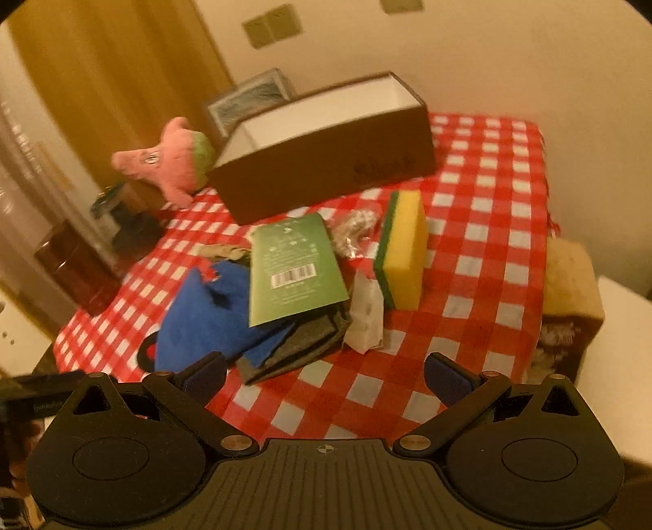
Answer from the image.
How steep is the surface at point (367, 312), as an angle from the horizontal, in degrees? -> 15
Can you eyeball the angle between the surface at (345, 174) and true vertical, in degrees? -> 1
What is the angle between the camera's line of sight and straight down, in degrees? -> 46
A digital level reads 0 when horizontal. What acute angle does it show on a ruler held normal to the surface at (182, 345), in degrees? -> 55
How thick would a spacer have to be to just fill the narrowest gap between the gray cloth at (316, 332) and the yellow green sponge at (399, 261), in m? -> 0.038
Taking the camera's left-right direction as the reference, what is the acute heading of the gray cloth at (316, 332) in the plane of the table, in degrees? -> 21
